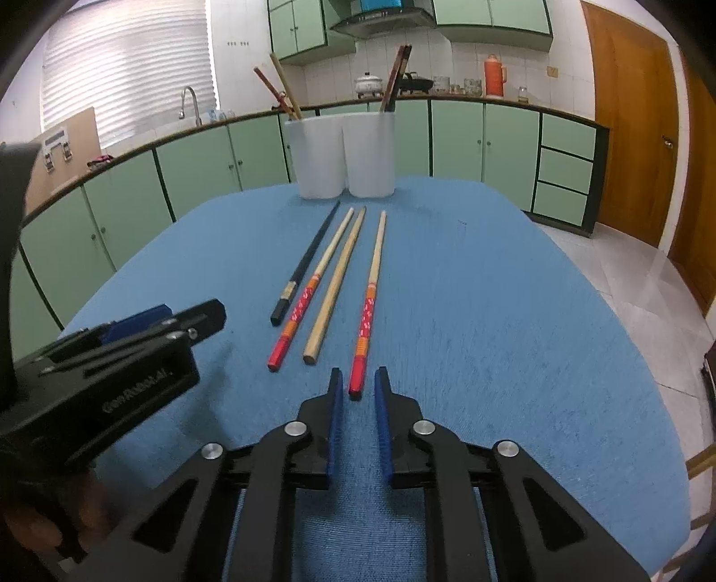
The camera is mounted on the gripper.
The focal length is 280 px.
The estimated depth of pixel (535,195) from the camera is 141.0 centimetres.
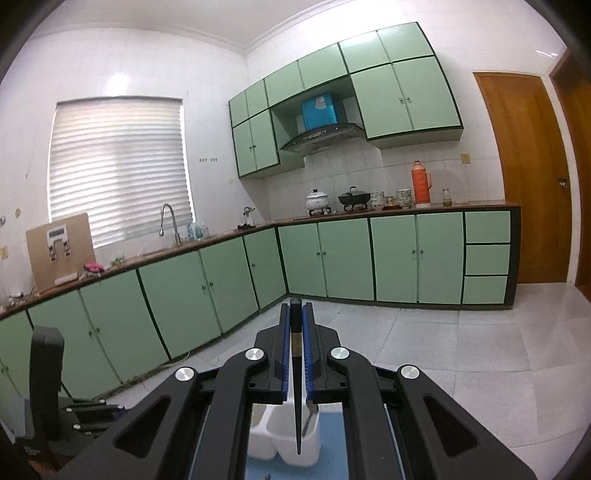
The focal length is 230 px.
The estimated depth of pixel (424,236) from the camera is 143.7 centimetres.
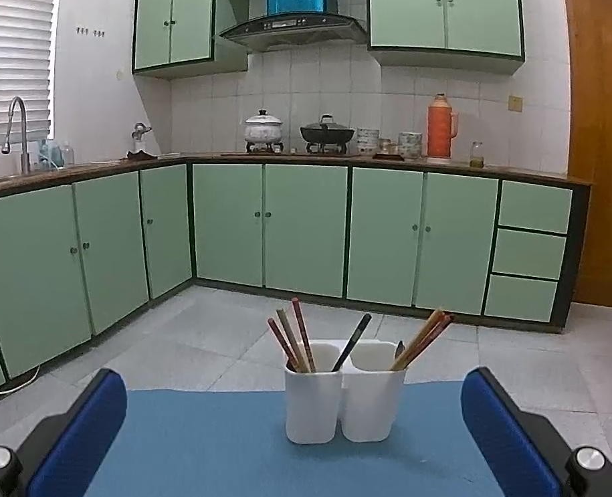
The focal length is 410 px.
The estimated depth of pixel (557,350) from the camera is 169.2 centimetres.
